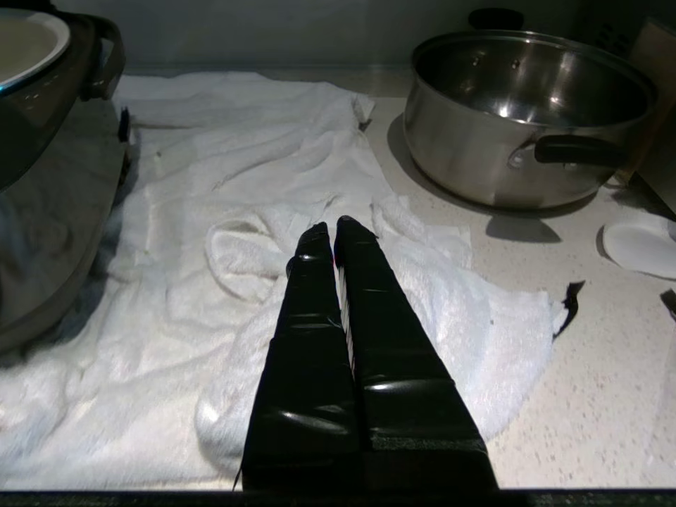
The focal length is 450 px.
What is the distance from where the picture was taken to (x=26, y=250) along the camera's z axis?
10.31 inches

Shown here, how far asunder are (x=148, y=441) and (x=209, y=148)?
0.34 metres

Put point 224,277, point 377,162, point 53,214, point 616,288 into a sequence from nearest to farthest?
point 53,214 → point 224,277 → point 616,288 → point 377,162

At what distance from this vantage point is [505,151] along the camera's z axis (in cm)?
44.0

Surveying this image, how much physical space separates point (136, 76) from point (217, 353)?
49.7 cm

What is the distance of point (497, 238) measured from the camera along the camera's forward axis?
0.47 metres

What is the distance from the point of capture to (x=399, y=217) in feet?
1.41

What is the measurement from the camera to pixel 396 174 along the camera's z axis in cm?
54.2

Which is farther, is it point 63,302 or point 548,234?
point 548,234

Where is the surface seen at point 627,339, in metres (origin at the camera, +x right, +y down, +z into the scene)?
(0.240, 0.072, 0.394)

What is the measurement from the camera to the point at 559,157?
377 mm

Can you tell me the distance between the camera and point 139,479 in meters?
0.28

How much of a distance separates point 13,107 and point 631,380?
0.47m

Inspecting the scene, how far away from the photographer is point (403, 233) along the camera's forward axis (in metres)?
0.42

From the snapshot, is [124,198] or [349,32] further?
[349,32]

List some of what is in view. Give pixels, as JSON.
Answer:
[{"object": "steel pan", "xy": [527, 113]}]

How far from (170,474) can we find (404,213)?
290 mm

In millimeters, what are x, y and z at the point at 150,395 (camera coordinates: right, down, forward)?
(-131, 99, 306)
